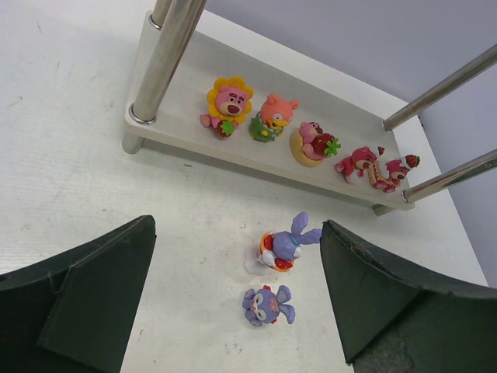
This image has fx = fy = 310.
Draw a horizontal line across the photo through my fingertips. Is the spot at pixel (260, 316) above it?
No
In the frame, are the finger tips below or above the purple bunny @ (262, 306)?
Above
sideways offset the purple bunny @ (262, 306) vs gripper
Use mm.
22 mm right
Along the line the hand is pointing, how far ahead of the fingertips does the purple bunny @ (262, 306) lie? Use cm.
Approx. 3 cm
